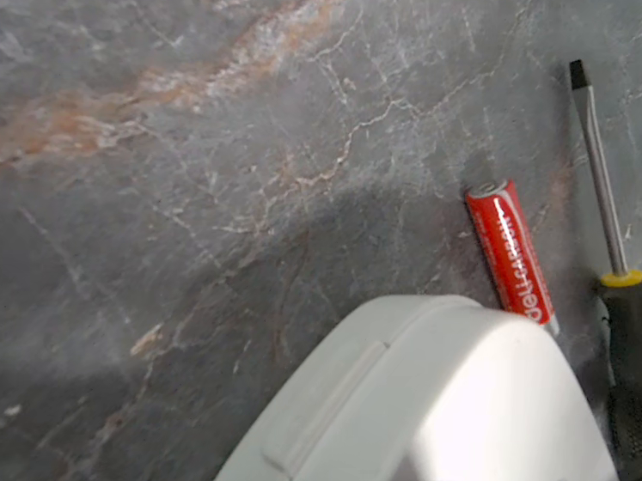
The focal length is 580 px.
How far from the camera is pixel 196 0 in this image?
0.375ft

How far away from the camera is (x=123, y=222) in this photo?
4.18 inches

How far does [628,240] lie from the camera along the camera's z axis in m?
0.23

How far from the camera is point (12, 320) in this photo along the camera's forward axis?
0.10 metres

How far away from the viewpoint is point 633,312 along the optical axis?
0.673 feet

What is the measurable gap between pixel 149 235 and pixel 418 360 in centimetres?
5.7

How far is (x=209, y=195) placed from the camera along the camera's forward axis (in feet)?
0.38

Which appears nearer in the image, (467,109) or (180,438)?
(180,438)

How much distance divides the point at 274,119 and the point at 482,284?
0.276ft

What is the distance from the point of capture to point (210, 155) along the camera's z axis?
117 millimetres

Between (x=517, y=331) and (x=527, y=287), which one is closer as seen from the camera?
(x=517, y=331)

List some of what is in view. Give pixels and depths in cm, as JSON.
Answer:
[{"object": "alarm", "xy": [418, 432], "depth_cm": 10.6}, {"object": "black-and-yellow screwdriver", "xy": [640, 360], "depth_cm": 20.7}, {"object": "red battery", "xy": [507, 254], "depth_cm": 16.8}]

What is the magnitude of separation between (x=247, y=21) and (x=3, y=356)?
0.251 feet

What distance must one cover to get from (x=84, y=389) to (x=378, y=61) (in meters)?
0.10

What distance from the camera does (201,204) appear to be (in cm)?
11.6

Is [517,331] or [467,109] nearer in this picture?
[517,331]

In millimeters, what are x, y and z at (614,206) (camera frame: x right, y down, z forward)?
(105, -12, 208)

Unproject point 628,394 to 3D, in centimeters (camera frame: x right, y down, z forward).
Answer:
(10.8, 5.0, 20.9)
